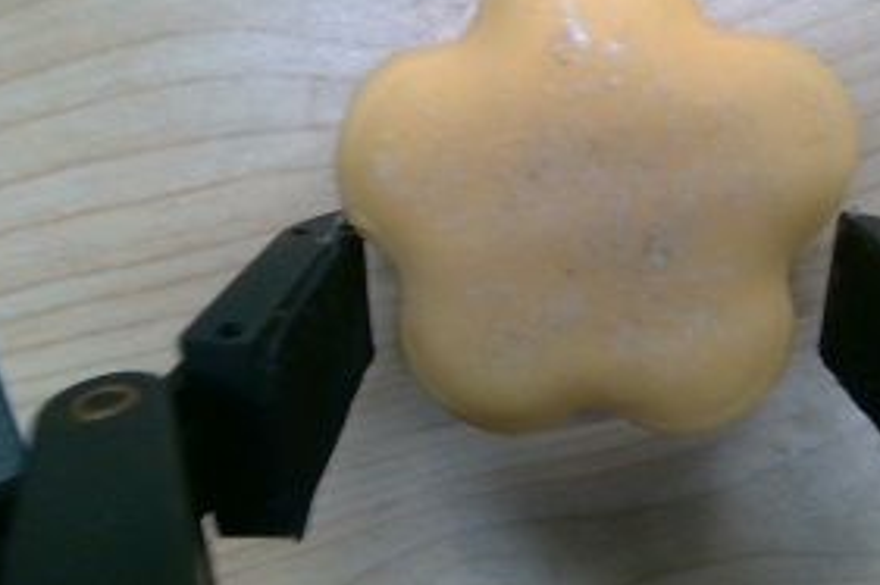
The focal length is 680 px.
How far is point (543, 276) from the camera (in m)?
0.078
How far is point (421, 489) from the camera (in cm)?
12.0
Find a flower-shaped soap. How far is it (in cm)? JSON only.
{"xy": [596, 157], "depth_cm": 7.1}
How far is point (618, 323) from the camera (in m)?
0.080
